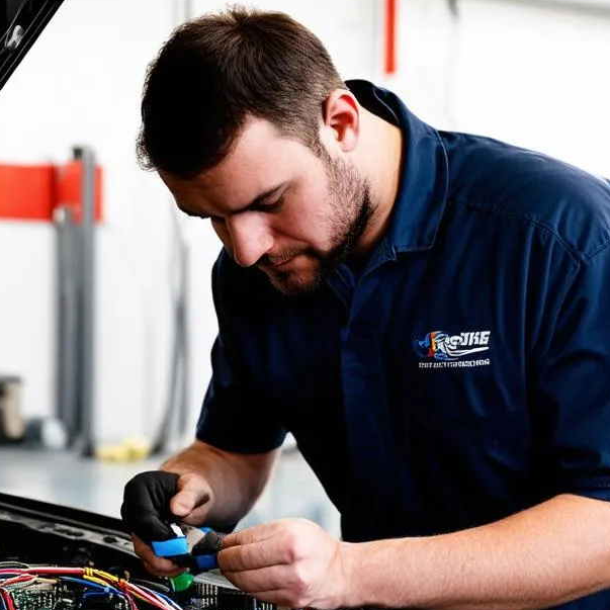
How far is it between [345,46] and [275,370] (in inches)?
276

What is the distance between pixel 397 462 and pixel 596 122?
7772mm

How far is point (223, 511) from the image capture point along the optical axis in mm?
1911

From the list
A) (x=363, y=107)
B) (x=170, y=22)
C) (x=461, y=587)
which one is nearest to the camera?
(x=461, y=587)

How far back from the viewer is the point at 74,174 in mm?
7987

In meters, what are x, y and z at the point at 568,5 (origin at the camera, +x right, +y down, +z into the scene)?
(1.81, -2.07, 8.97)

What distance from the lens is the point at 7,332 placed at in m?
8.28

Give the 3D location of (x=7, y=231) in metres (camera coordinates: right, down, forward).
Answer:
(-1.93, -0.48, 8.22)

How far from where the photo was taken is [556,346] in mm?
1598

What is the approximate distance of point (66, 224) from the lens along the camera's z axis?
26.9 ft

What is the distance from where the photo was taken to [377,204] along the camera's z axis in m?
1.72

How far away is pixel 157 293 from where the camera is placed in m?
8.45

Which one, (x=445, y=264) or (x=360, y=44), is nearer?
(x=445, y=264)

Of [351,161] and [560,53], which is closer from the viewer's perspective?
[351,161]

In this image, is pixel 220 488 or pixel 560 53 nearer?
pixel 220 488

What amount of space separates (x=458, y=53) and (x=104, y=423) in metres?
3.47

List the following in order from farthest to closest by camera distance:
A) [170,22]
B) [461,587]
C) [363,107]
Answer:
[170,22]
[363,107]
[461,587]

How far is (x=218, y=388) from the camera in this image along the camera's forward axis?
2.01m

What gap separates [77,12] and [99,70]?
0.39 meters

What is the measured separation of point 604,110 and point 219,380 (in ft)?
25.1

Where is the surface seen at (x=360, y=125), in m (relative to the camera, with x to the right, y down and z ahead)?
(0.07, -0.23, 1.69)

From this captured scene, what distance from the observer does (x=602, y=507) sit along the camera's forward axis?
151cm

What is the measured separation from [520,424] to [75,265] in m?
6.77
